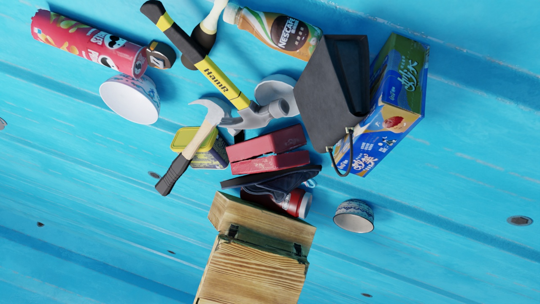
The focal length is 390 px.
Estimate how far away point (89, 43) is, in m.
0.785
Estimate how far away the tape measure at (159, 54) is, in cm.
81.6
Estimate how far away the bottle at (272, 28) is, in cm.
65.1
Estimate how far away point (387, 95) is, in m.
0.629
